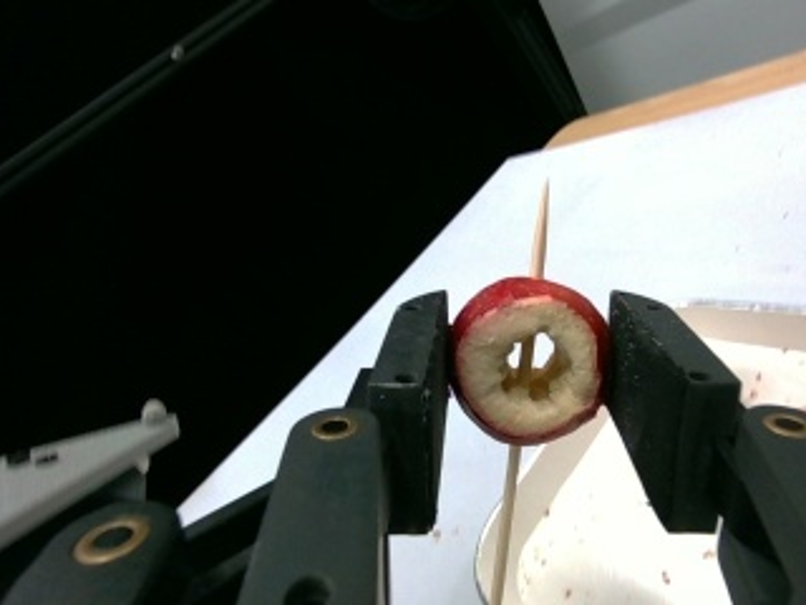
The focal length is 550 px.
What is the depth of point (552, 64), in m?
1.370
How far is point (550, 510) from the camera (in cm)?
22.7
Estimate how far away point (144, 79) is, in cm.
94.8
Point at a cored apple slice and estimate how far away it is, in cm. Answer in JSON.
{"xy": [530, 407], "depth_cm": 8.3}
